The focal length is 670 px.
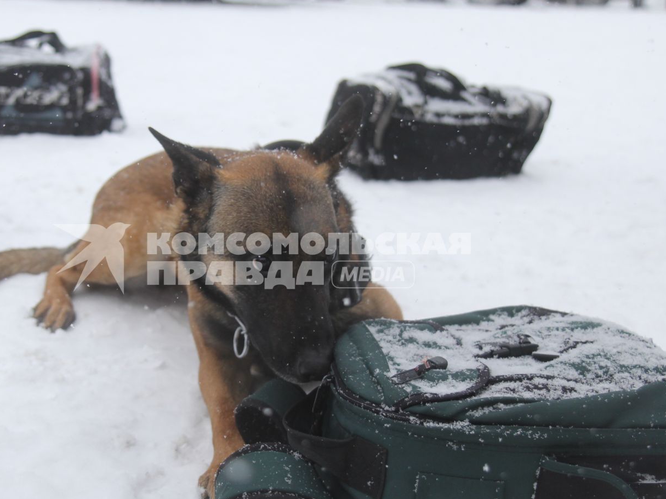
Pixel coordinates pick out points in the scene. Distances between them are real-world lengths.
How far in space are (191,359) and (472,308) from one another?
4.44 feet

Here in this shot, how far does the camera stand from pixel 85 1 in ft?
34.2

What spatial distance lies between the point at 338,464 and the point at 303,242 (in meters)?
0.73

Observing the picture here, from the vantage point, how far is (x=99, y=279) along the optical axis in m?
3.19

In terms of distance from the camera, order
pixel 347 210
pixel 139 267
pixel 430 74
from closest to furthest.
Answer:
pixel 347 210 < pixel 139 267 < pixel 430 74

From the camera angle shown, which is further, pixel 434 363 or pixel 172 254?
pixel 172 254

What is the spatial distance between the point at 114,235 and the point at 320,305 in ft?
4.60

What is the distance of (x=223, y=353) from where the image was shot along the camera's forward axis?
246cm

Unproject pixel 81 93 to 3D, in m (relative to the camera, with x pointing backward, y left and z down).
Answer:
(-5.17, 2.00, -1.25)

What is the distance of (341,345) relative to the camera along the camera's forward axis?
80.5 inches

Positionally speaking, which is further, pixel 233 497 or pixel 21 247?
pixel 21 247

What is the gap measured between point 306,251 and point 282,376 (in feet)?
1.34

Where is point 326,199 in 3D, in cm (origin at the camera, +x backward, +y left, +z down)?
(-238, 2, -18)

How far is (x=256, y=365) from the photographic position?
2477mm

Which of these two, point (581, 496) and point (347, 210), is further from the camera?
point (347, 210)

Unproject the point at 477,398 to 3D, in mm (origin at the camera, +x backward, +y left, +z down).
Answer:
(-1667, -348, 363)

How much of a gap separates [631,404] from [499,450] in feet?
1.10

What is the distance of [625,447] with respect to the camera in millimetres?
1628

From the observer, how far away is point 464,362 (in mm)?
1896

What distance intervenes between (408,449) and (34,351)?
5.59ft

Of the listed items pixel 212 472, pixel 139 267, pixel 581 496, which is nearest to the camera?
pixel 581 496

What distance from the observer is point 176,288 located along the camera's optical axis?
3.33 m

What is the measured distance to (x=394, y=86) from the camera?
16.0ft
